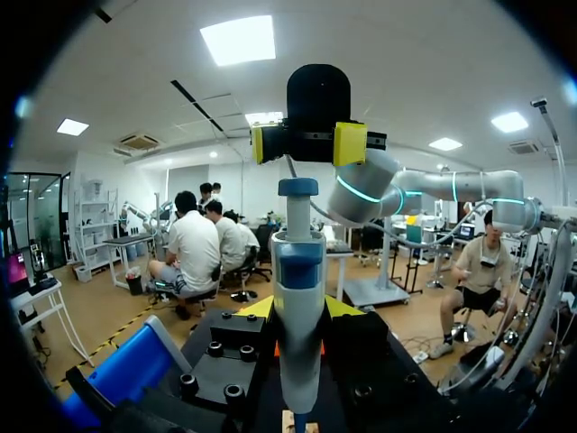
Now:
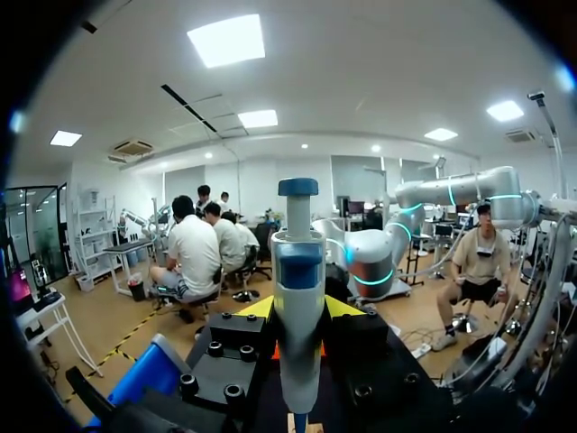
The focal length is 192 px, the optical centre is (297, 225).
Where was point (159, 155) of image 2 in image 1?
[164, 151]
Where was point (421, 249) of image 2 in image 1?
[421, 258]
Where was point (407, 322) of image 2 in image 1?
[404, 329]
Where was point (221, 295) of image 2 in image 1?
[218, 294]
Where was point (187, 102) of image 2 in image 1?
[195, 99]
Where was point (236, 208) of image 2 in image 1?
[238, 209]
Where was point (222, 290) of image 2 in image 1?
[220, 289]
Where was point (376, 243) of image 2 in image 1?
moved
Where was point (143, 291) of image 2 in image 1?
[141, 286]
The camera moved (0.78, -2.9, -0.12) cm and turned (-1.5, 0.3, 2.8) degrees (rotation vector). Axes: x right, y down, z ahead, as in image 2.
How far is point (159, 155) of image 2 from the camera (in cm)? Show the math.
Same point in image 1: (164, 151)
Lens distortion: too large to triangulate
Depth: about 331.4 cm
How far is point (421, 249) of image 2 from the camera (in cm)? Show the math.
Same point in image 1: (421, 258)
Lens distortion: too large to triangulate
Depth: about 387.4 cm
